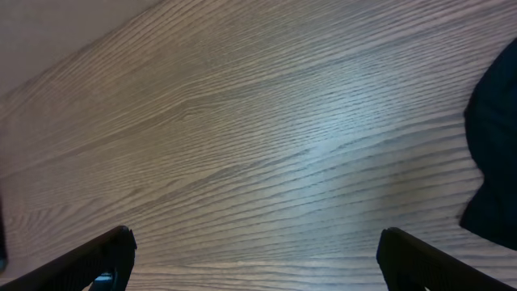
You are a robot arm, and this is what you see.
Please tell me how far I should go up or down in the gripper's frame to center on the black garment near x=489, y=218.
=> You'd move 0.084 m down.
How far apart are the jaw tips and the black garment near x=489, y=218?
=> I estimate 0.248 m.
